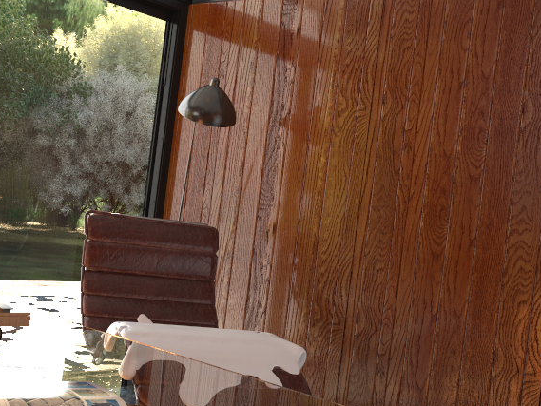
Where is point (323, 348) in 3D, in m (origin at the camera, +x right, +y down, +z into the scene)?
(0.22, 0.61, 3.60)

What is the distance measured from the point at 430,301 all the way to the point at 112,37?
194cm

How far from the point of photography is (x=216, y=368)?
178 centimetres

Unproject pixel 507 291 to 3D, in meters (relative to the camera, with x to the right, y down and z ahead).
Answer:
(0.85, 0.32, 3.12)

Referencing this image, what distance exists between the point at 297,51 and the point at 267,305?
115cm

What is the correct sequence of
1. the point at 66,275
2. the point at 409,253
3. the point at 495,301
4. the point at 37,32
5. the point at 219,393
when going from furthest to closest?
the point at 66,275 → the point at 37,32 → the point at 409,253 → the point at 495,301 → the point at 219,393

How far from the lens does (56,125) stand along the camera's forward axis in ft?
12.4

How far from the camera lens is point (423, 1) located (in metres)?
3.43

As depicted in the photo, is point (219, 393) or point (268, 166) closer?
point (219, 393)

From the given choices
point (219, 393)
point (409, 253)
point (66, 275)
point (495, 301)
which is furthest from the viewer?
point (66, 275)

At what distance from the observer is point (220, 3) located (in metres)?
4.15

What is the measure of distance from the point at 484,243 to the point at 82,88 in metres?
1.94

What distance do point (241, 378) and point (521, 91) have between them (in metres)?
1.89

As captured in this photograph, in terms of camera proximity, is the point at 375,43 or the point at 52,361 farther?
the point at 375,43

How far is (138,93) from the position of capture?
416 centimetres

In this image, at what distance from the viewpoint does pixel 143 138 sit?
4.21 m

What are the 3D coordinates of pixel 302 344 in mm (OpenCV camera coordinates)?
(138, 611, 3668)

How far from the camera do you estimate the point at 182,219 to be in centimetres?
419

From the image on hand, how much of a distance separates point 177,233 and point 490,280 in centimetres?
128

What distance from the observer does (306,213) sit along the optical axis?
3709mm

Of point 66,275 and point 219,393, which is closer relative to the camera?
point 219,393

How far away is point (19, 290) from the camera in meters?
3.72

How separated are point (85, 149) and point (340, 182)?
4.03 ft
